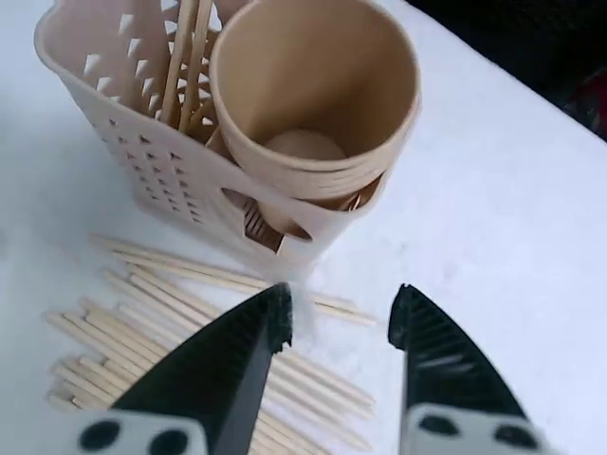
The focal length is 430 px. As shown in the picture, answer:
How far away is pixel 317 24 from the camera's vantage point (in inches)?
6.62

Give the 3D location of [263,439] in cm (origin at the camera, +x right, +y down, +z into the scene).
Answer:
(-3.2, 13.7, 27.8)

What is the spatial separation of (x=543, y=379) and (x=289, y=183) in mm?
284

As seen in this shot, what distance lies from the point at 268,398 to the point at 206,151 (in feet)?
0.622

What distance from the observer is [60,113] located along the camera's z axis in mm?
315

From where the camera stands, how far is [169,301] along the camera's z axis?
0.956 feet

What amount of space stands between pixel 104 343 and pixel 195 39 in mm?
197

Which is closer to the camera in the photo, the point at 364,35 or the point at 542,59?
the point at 364,35

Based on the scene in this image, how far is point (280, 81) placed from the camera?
0.635 feet

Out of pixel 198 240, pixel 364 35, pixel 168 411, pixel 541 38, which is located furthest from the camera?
pixel 541 38

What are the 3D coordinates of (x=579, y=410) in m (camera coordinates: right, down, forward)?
(0.202, 0.138, 0.322)

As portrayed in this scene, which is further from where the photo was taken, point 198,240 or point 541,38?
point 541,38

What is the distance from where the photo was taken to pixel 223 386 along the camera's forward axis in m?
0.090

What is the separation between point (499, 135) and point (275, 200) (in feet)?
0.916

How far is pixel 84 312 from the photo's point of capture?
0.923ft

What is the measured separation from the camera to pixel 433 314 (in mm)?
119

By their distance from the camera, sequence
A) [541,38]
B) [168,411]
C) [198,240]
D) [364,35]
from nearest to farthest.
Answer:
1. [168,411]
2. [364,35]
3. [198,240]
4. [541,38]

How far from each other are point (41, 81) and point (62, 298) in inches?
6.49

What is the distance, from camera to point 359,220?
1.084ft

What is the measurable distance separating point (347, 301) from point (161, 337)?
130 millimetres

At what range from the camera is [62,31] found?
0.562ft

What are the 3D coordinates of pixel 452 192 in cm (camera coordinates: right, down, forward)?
(11.5, -2.9, 35.0)

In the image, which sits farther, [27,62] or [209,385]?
[27,62]
